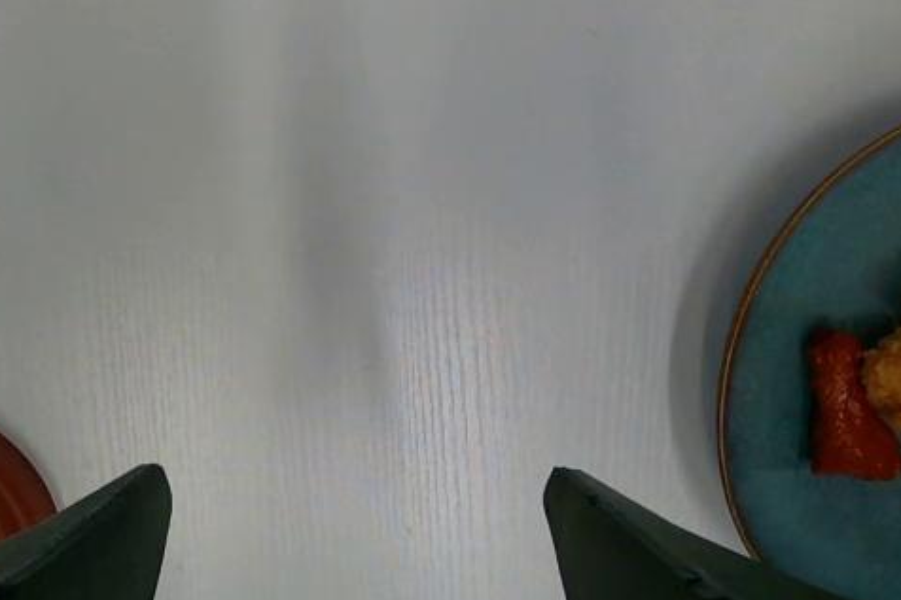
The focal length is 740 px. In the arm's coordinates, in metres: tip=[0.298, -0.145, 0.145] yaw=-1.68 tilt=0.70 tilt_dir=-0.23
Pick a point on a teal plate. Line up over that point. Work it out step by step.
Teal plate: pixel (881, 544)
Going straight down, the gripper lands at: (332, 386)
Error right in the picture ~ 0.225 m
Error up in the picture ~ -0.065 m
Picture right, in the arm's axes = (cos(yaw), sin(yaw)) = (cos(-1.68), sin(-1.68)) = (-0.109, -0.994)
Picture up, in the arm's axes = (-sin(yaw), cos(yaw)) = (0.994, -0.109)
Move = error right * picture right + error up * picture up = 0.225 * (-0.109, -0.994) + (-0.065) * (0.994, -0.109) = (-0.089, -0.217) m
New position = tip + move = (0.298, -0.145) + (-0.089, -0.217) = (0.209, -0.362) m
Length of the move = sqrt((-0.089)**2 + (-0.217)**2) = 0.235 m
Lined up before the move (within 0.02 m)? 0.235 >= 0.02, so no
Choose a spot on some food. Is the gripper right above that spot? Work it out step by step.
Food: pixel (854, 443)
Going straight down, the gripper lands at: (332, 386)
Error right in the picture ~ 0.195 m
Error up in the picture ~ -0.018 m
Picture right, in the arm's axes = (cos(yaw), sin(yaw)) = (cos(-1.68), sin(-1.68)) = (-0.109, -0.994)
Picture up, in the arm's axes = (-sin(yaw), cos(yaw)) = (0.994, -0.109)
Move = error right * picture right + error up * picture up = 0.195 * (-0.109, -0.994) + (-0.018) * (0.994, -0.109) = (-0.039, -0.192) m
New position = tip + move = (0.298, -0.145) + (-0.039, -0.192) = (0.259, -0.337) m
Length of the move = sqrt((-0.039)**2 + (-0.192)**2) = 0.196 m
Lined up (within 0.02 m)? 0.196 >= 0.02, so no
